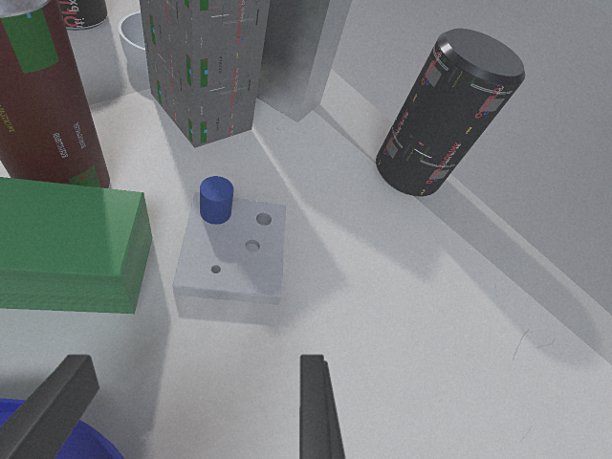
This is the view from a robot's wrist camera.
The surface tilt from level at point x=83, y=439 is 0°.
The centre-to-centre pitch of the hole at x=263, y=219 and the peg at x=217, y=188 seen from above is 3 centimeters.
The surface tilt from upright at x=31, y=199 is 90°.
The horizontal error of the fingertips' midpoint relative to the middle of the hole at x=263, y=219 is 13 centimeters.
